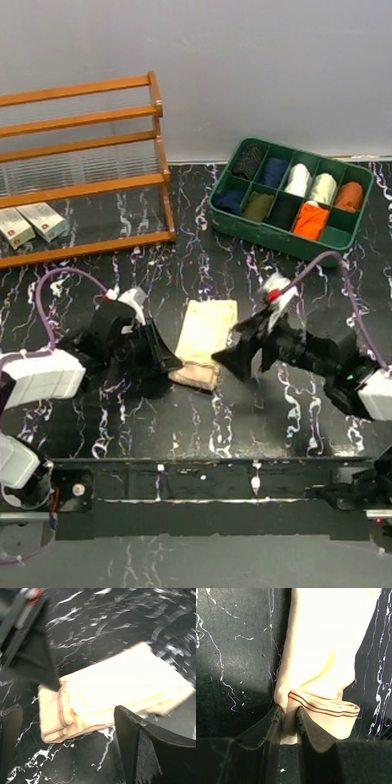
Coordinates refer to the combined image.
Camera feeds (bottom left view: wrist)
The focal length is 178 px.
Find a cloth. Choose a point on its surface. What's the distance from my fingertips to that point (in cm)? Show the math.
Where the fingertips would meet: pixel (67, 708), depth ≈ 14.9 cm
Cloth: pixel (120, 686), depth ≈ 25.1 cm
Forward = object depth − fingertip depth = 25.1 − 14.9 = 10.2 cm
Right of the fingertips ≈ 7.0 cm
Down from the fingertips ≈ -2.0 cm
Distance = √(forward² + right² + down²) = √(10.2² + 7.0² + (-2.0)²) = 12.5 cm
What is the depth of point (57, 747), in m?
0.232
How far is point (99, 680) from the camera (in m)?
0.260
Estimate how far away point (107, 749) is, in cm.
22.0
